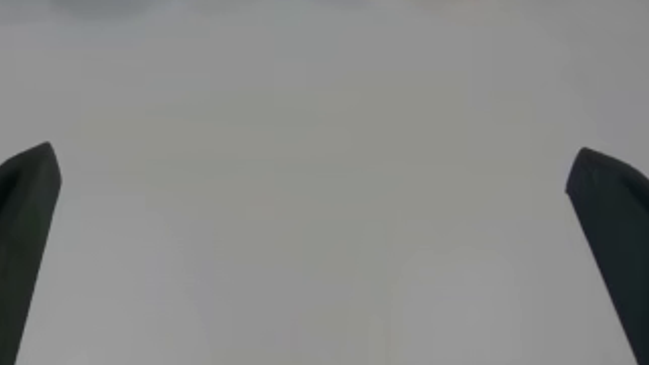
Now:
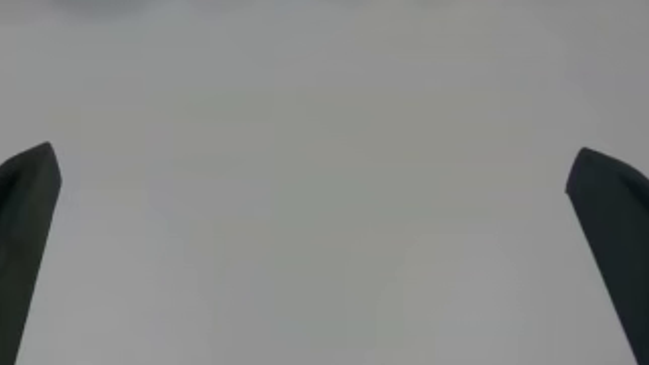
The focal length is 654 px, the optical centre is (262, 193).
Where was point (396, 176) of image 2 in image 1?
[394, 176]
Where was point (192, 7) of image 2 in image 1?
[192, 9]
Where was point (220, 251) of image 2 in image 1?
[220, 250]
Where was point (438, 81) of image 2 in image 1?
[436, 82]
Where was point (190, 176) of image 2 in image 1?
[190, 176]
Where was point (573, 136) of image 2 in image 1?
[570, 136]
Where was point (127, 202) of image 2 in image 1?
[128, 202]
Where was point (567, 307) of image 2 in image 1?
[564, 305]
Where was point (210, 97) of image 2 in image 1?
[210, 98]
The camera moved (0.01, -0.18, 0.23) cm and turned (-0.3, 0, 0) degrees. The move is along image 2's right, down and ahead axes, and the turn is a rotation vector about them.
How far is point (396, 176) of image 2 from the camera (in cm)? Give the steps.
Match in image 1: (394, 176)
Lens distortion: small
Without the rotation = (394, 176) rotated by (0.3, 0, 0) degrees = (394, 173)
Disparity in y = 173 - 176 = -3 px, too small to triangulate
Estimated depth ≈ 33.4 cm
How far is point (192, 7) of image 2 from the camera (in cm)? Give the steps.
Match in image 1: (192, 9)
Lens distortion: small
Without the rotation = (192, 9) rotated by (0.3, 0, 0) degrees = (192, 5)
Disparity in y = 5 - 7 = -2 px, too small to triangulate
Estimated depth ≈ 46.3 cm
